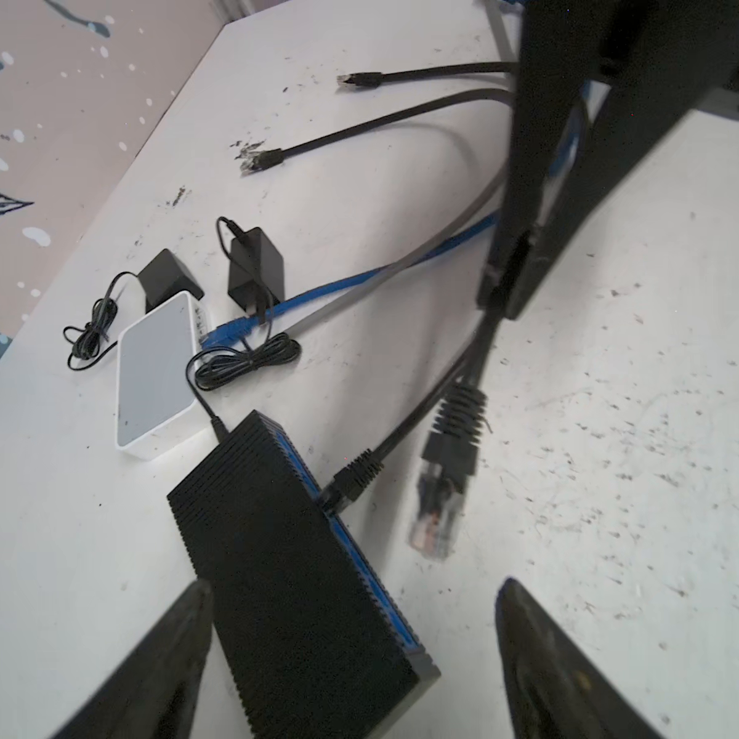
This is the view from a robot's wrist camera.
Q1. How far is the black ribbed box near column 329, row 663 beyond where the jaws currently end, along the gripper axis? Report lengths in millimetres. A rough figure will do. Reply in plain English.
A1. Roughly 31 mm.

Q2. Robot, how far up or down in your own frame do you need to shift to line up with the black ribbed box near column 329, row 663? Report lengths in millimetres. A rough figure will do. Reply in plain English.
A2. You need 79 mm down.

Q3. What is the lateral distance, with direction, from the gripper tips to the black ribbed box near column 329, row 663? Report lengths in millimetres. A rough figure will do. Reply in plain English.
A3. Probably 6 mm left.

